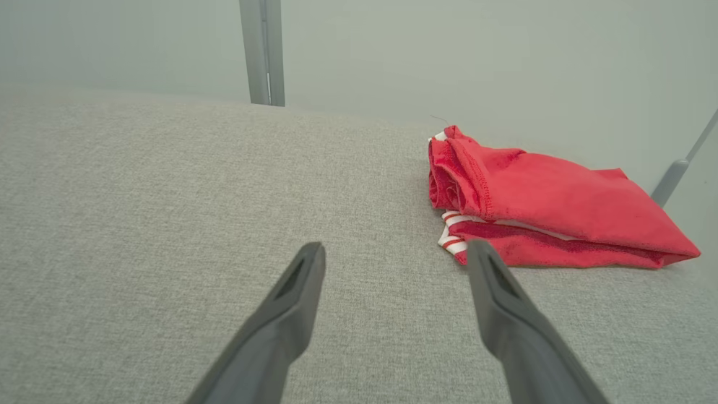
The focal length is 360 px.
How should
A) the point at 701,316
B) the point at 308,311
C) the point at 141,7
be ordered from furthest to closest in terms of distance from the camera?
the point at 141,7
the point at 701,316
the point at 308,311

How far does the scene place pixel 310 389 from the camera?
6.80 inches

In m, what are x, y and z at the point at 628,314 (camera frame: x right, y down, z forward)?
(0.184, 0.077, 0.224)

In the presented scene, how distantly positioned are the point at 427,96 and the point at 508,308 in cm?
74.0

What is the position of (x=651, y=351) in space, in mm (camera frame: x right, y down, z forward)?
(184, 94, 203)

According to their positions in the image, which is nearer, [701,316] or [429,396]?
[429,396]

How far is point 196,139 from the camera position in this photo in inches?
13.78

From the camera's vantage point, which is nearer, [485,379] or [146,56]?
[485,379]

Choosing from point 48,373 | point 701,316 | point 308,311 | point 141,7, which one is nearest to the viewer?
point 308,311

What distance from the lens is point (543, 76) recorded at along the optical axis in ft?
2.364

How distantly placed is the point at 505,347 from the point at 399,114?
0.752m

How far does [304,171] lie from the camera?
0.319 metres

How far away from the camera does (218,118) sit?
0.404 meters

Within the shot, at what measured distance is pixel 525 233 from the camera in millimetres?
247

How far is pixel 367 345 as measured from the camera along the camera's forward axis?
192mm

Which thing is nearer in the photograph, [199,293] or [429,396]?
[429,396]

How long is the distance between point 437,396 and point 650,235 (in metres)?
0.220

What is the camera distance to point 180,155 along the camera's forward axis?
1.059ft

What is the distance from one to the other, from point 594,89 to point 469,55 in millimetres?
280

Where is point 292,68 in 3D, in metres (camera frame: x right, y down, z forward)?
(-0.135, -0.273, 0.760)

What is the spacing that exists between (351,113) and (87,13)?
21.27 inches

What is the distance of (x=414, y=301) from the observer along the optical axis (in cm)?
21.6

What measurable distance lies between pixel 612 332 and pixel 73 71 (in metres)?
1.017
